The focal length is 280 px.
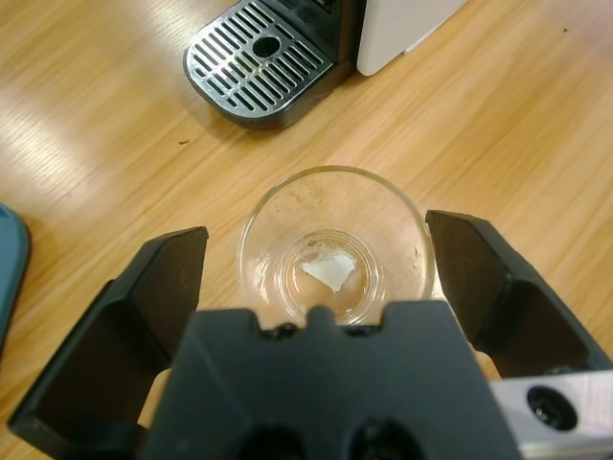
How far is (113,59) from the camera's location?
0.21 metres

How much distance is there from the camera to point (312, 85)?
181mm

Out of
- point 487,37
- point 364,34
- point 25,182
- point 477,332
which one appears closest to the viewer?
point 477,332

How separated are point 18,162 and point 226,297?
7.18 inches

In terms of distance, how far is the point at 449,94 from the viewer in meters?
0.21

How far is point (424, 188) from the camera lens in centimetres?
19.5

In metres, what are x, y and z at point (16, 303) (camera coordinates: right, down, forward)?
(-0.192, 0.035, 0.179)

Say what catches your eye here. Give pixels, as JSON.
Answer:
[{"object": "clear glass", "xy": [331, 254]}]

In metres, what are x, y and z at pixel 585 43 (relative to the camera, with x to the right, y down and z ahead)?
(0.224, -0.168, 0.221)

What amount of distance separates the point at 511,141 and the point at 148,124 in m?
0.26

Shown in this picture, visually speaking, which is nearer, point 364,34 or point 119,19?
point 364,34

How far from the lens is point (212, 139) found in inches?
7.94

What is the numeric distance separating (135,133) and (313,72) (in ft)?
0.43

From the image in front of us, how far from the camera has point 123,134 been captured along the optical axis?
202 millimetres

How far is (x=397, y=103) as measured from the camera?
208 millimetres

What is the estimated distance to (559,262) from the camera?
0.19m

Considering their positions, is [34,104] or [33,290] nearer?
[33,290]

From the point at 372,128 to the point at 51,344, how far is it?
0.832 feet
